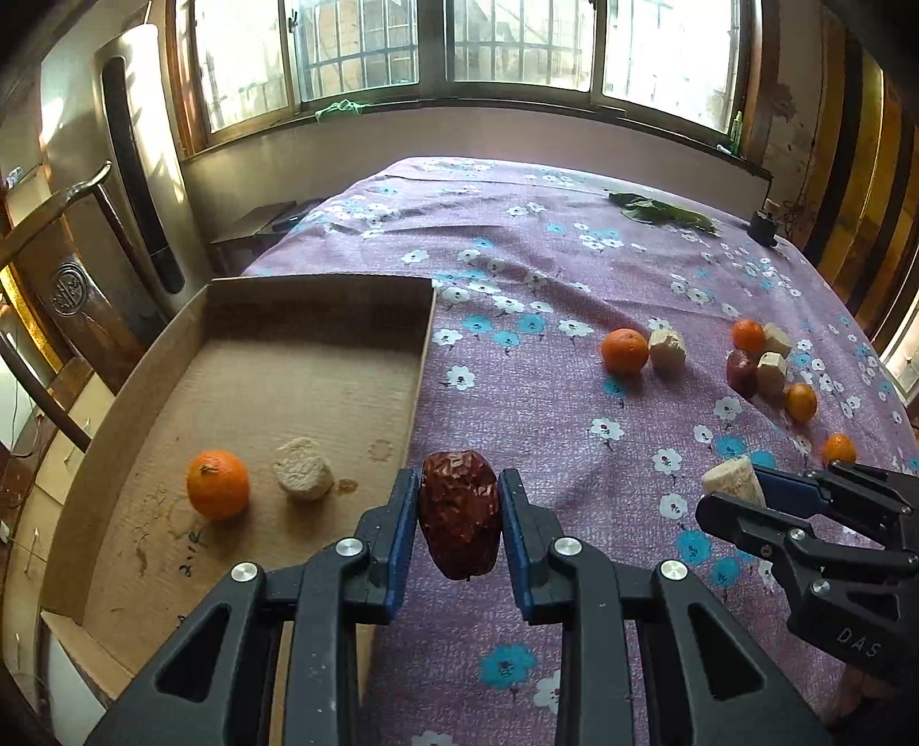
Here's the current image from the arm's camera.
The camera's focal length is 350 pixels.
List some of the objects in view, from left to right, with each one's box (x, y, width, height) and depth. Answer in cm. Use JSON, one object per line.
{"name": "orange fruit", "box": [187, 450, 63, 69], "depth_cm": 13.6}
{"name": "orange fruit", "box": [600, 328, 49, 47], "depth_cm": 21.7}
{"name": "green leaf", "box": [608, 192, 109, 44], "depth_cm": 43.3}
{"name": "orange fruit", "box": [732, 319, 34, 36], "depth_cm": 23.3}

